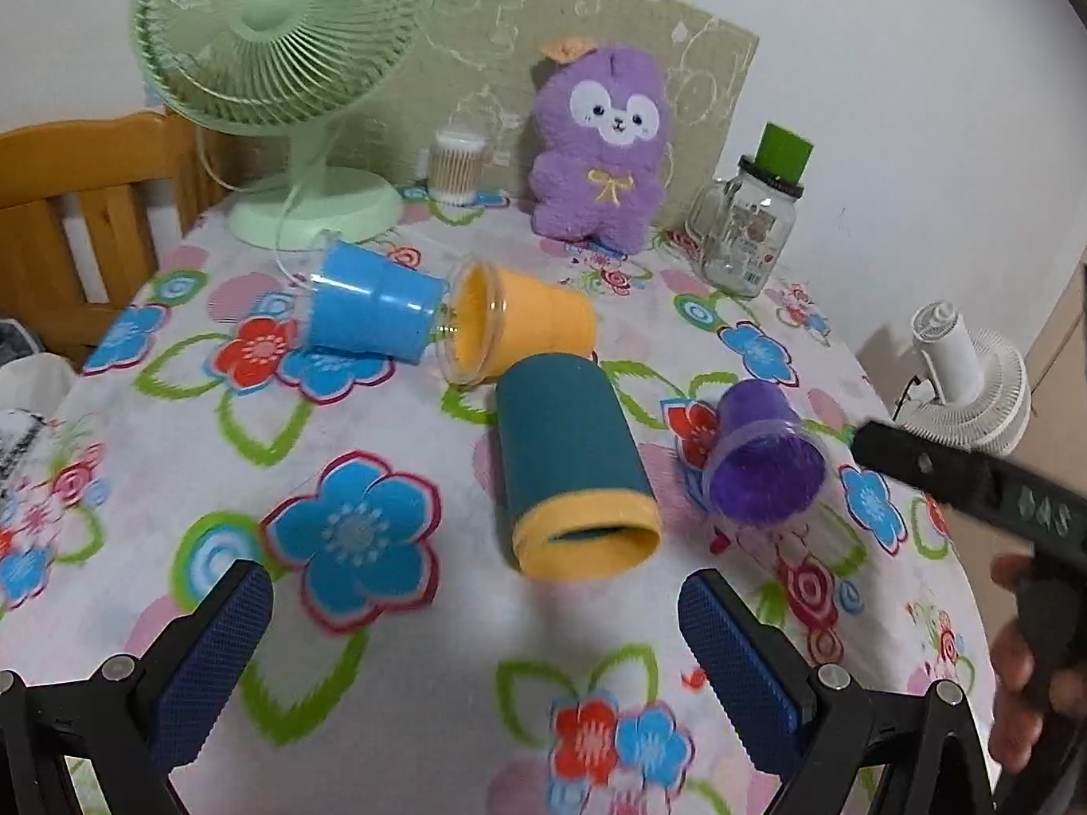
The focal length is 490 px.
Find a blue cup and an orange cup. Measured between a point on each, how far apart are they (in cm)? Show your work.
Blue cup: pixel (373, 310), depth ≈ 27.0 cm
Orange cup: pixel (520, 330), depth ≈ 26.2 cm
Offset across the image ≈ 8.4 cm
Depth offset = 27.0 - 26.2 = 0.8 cm
Straight-line distance = √(offset across the image² + depth offset²) = √(8.4² + 0.8²) = 8.4 cm
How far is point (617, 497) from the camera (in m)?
0.190
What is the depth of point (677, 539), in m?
0.246
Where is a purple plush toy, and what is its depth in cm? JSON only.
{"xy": [600, 147], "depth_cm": 39.4}
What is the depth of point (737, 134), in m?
0.448
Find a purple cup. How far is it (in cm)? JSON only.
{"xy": [763, 462], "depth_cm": 26.8}
